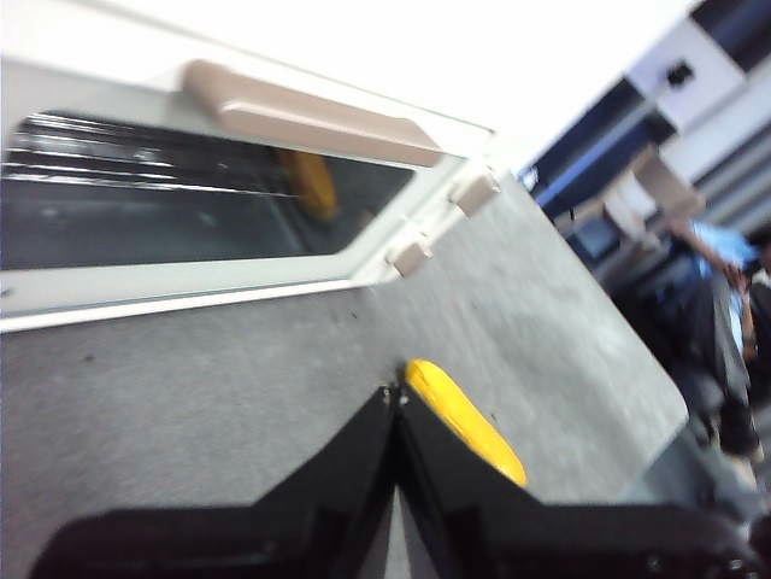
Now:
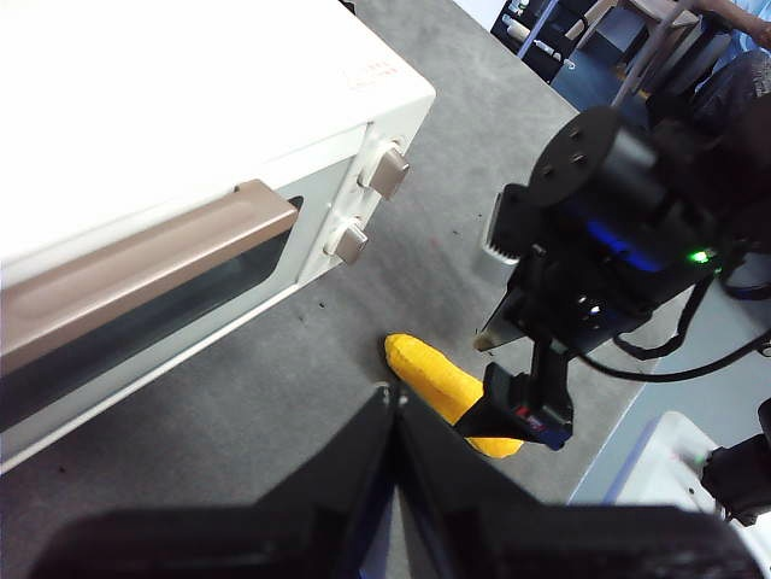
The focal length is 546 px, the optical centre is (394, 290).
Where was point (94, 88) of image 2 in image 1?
out of view
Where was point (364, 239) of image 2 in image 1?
[428, 254]
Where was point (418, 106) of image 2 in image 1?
[521, 144]
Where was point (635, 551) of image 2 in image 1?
on the gripper
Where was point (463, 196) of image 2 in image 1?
[483, 282]
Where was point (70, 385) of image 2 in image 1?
[157, 258]
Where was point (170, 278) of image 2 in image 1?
[351, 143]
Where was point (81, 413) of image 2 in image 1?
[142, 299]
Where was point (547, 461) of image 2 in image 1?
hidden
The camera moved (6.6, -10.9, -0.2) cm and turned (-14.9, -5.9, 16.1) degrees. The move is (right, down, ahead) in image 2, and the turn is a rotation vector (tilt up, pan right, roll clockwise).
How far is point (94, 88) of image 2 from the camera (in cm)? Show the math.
Match in image 1: out of view, so can't triangulate
Depth ≈ 23.2 cm
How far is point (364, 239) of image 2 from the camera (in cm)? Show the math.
Match in image 1: (428, 254)
Lens distortion: small
With the camera's turn undone = (428, 254) rotated by (14.9, 5.9, -16.1) degrees = (455, 89)
Shift in y = 89 - 239 = -150 px
Pixels from centre = 89 - 290 = -201 px
Depth = (focal length * move down - pixels from centre * move ahead) / shift = (546 * (-10.9) - (-201) * (-0.2)) / (-150) = (-5951.4 - 40.2) / (-150) = -5991.6 / (-150) = 39.9 cm
